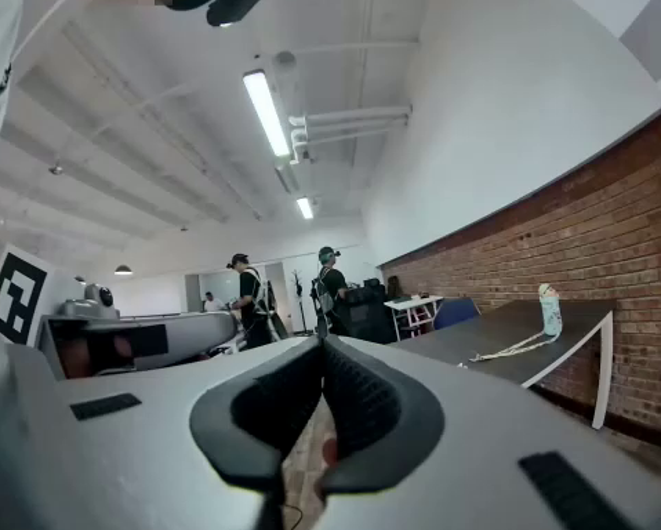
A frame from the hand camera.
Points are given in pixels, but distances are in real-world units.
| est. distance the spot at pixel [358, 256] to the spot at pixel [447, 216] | 4.08m |
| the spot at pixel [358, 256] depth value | 6.04m |
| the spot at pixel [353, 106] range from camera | 2.30m |
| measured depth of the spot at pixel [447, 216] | 2.00m |
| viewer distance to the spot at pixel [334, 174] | 3.96m |
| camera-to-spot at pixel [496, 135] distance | 1.07m |
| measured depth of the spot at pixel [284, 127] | 2.24m |
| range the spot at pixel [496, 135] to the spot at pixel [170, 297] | 8.23m |
